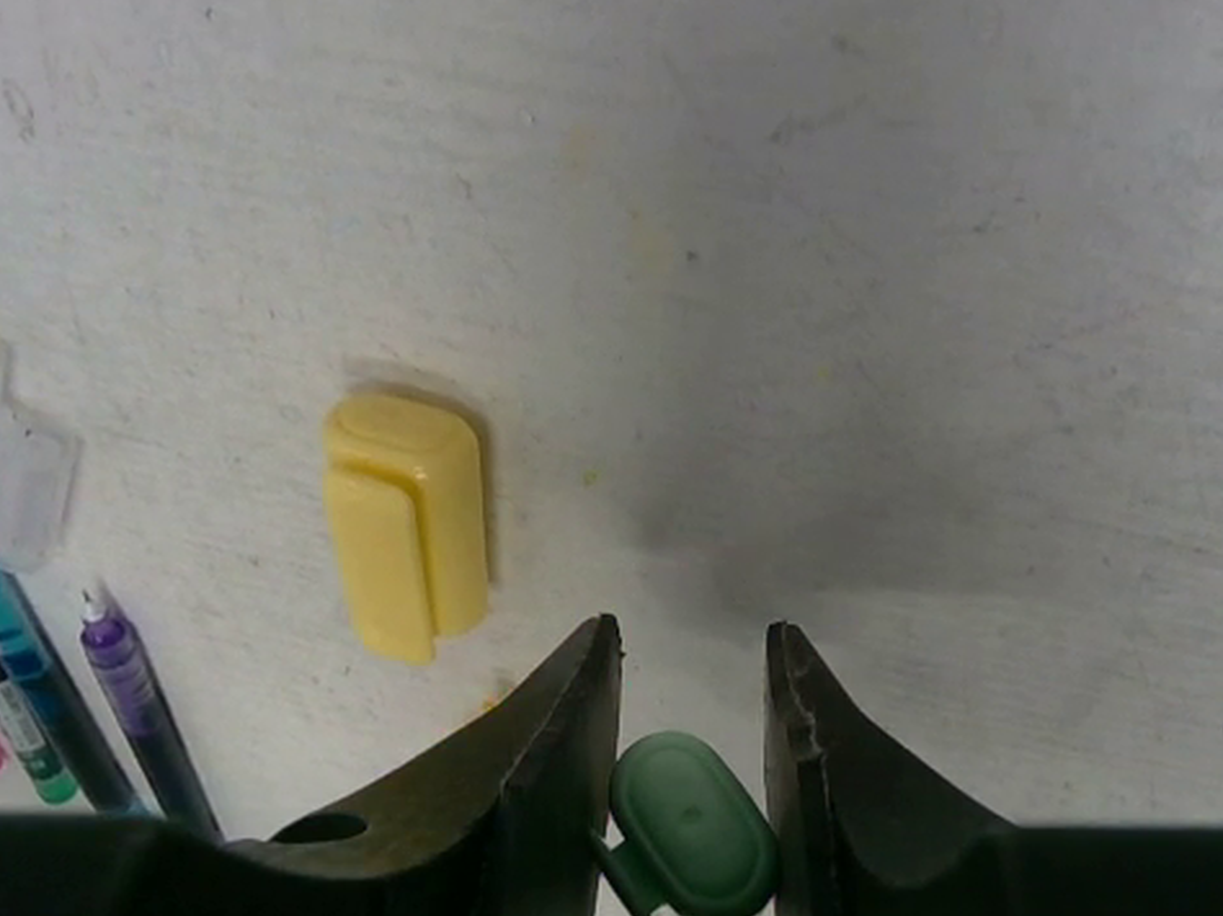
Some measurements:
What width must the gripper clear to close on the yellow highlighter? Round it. My estimate is 1 inch.
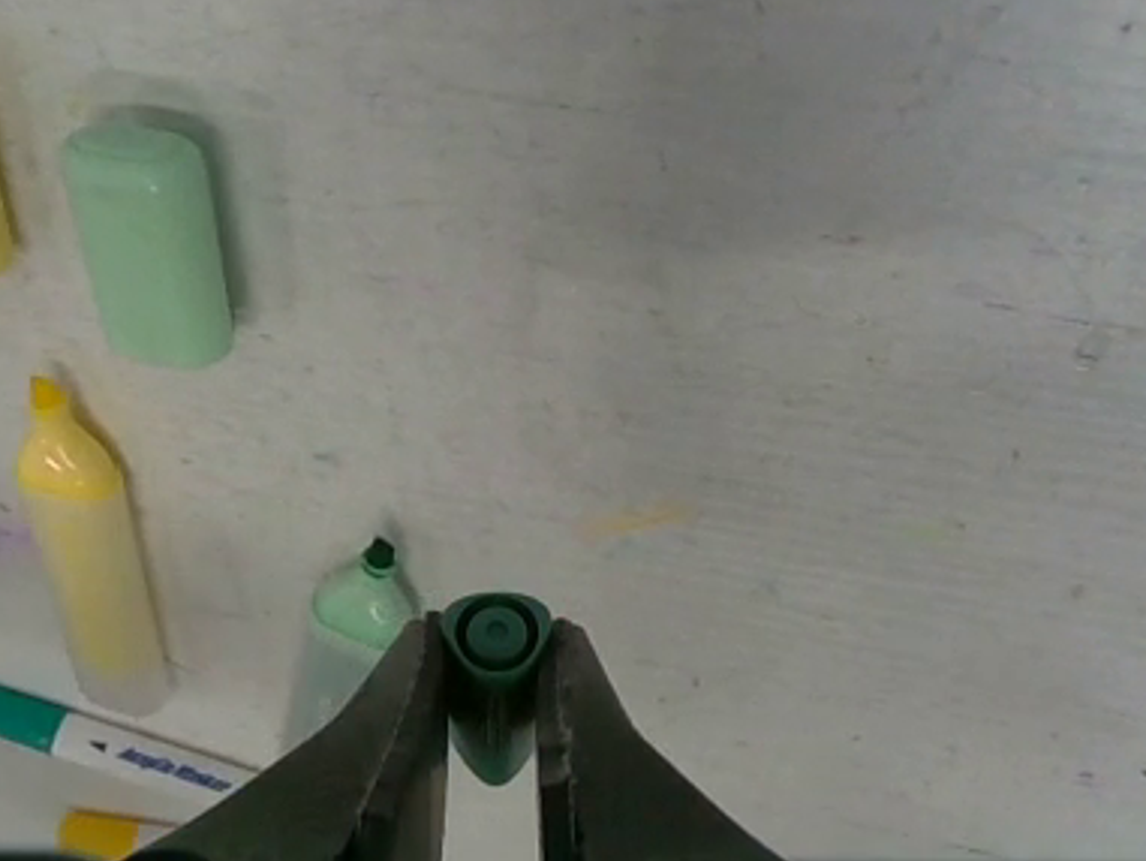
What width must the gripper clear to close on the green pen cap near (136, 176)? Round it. My estimate is 1 inch.
